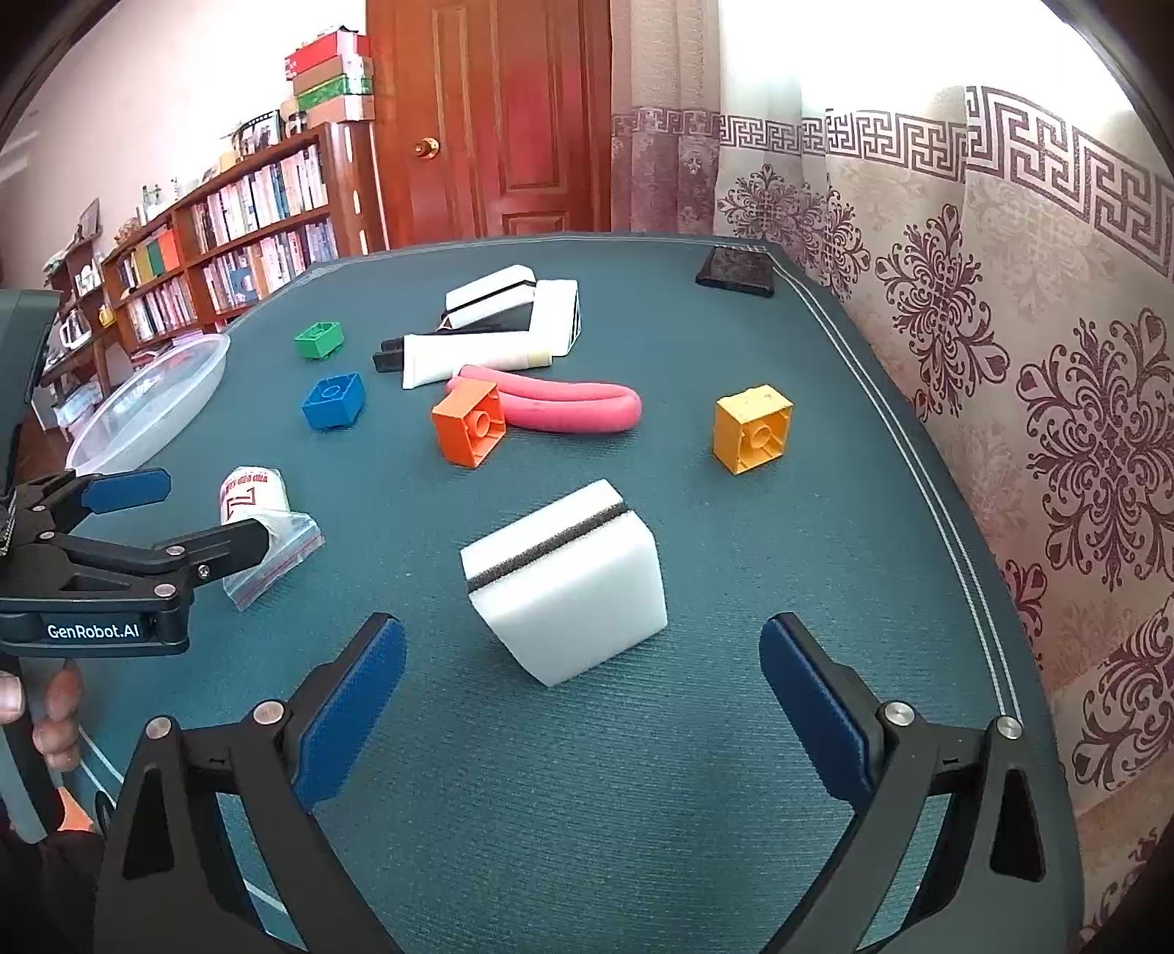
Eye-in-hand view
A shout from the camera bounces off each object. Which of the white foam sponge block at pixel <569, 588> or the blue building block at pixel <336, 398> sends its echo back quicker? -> the white foam sponge block
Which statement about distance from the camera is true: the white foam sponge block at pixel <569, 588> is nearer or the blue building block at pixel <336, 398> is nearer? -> the white foam sponge block is nearer
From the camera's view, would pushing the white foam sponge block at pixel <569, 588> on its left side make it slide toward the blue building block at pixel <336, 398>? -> no
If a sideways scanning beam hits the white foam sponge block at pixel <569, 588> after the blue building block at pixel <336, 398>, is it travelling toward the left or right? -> right
